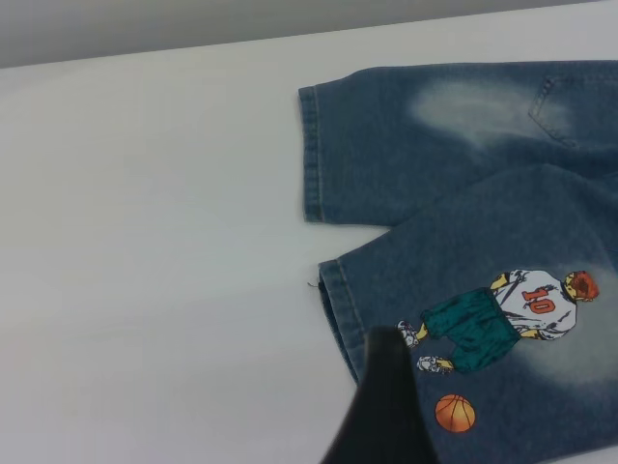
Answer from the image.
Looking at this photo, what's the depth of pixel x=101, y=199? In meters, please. The camera sees pixel x=101, y=199 at a depth of 0.580 meters.
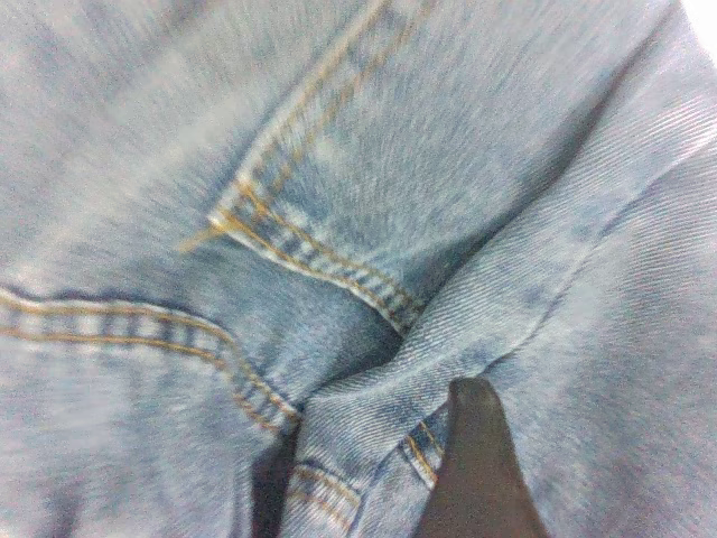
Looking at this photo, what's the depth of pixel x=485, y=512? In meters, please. The camera sees pixel x=485, y=512 at a depth of 0.084 meters.
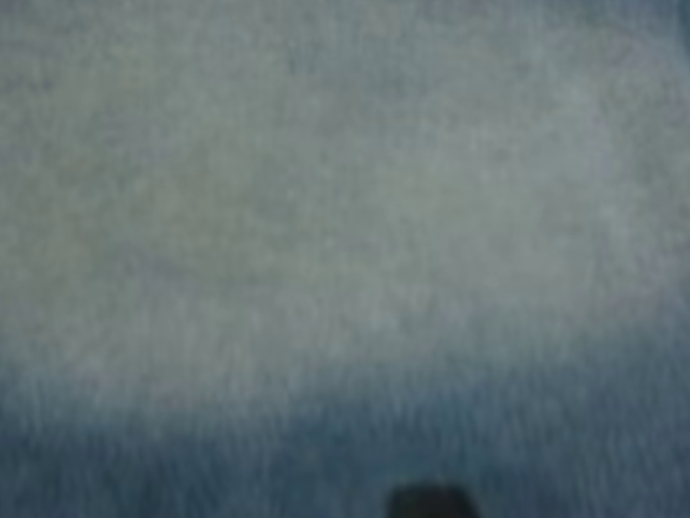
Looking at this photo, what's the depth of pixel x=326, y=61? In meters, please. The camera sees pixel x=326, y=61 at a depth of 0.276 meters.
